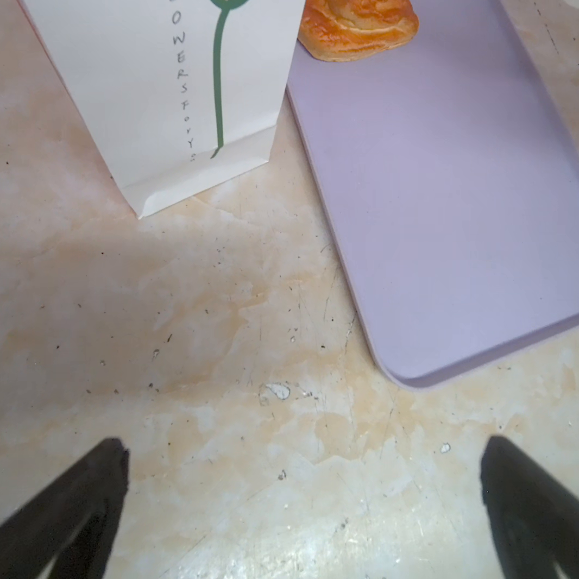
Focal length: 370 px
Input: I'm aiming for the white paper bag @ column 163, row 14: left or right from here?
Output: left
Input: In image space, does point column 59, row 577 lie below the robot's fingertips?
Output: yes
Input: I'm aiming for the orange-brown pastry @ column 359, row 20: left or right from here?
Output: right
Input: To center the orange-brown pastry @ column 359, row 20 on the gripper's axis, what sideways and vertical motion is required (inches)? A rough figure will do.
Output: right: 2 in, up: 4 in
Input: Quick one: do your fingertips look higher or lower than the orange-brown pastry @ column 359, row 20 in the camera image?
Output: lower
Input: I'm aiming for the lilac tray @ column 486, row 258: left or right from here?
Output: right
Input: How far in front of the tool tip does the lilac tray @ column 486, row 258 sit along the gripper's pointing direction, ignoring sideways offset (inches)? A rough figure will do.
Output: 8 in
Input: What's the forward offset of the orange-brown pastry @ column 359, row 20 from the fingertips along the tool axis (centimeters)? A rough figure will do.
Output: 30 cm
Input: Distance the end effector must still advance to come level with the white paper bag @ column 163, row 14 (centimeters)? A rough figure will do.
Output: 10 cm
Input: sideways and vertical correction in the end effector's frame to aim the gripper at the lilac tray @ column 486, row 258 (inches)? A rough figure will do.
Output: right: 6 in, down: 2 in
